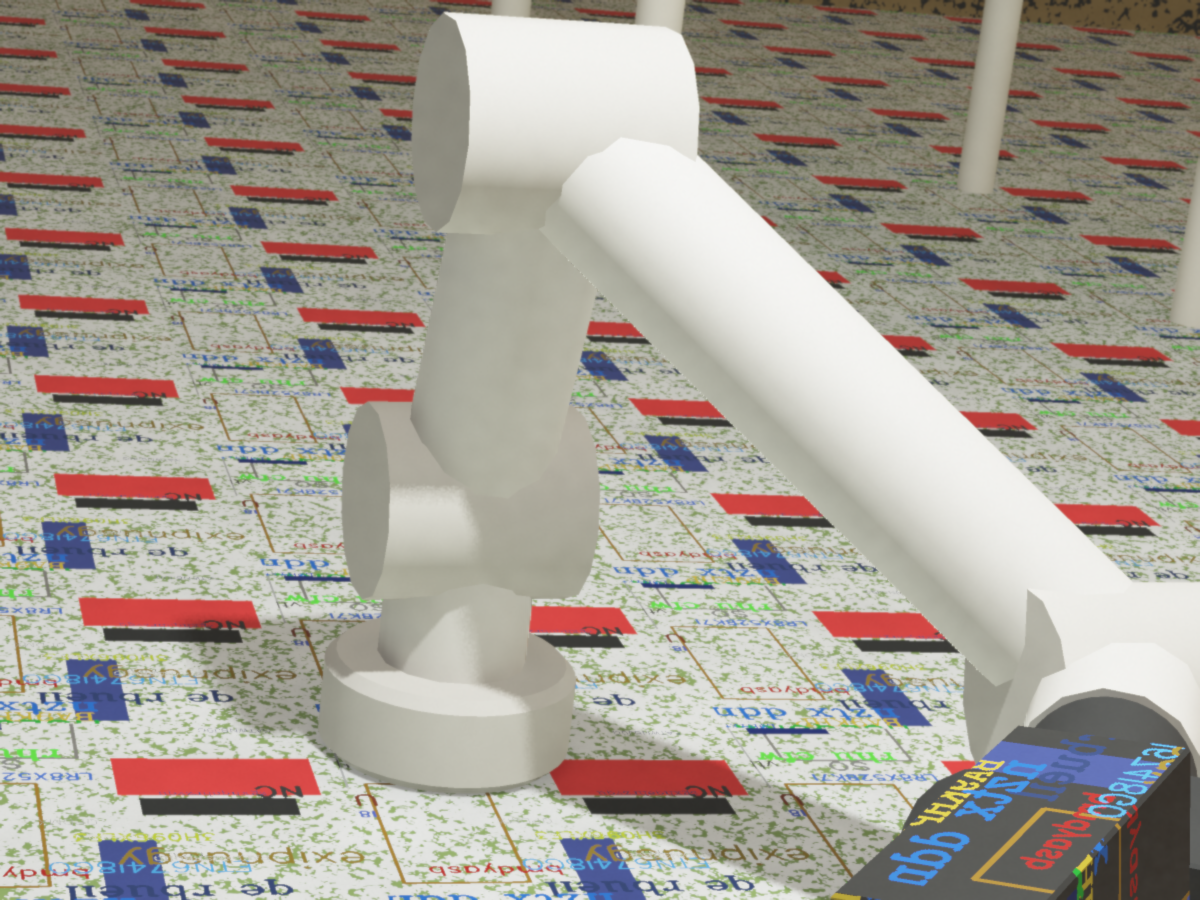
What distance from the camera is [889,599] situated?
1213mm

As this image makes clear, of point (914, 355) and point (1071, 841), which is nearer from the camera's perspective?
point (1071, 841)

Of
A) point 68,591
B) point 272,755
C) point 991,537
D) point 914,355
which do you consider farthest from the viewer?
point 914,355

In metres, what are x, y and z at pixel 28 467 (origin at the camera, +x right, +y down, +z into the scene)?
(-0.257, 0.008, 1.250)

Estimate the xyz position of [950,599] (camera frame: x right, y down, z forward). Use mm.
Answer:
(106, 45, 841)

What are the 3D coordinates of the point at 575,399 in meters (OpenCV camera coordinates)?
(-0.013, -0.027, 1.457)

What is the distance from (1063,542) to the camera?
33.08 inches

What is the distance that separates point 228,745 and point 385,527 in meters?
0.108

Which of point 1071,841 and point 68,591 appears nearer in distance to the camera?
point 1071,841

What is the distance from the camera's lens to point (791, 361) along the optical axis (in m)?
0.848

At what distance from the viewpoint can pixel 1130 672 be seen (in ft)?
2.604

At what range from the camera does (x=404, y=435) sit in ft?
3.100

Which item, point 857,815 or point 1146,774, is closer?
point 1146,774

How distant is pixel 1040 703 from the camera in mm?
796

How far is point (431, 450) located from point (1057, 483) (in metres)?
0.551

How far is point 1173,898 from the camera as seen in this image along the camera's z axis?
56.6 centimetres

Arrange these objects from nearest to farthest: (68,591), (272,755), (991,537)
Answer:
(991,537)
(272,755)
(68,591)

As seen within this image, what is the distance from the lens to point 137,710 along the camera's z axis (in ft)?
3.295

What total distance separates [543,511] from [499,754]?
87 mm

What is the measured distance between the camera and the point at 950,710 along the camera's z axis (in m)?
1.095

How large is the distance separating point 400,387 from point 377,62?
0.993 metres

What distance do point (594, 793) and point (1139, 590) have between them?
0.754 ft

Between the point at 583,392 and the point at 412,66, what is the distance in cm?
97.3
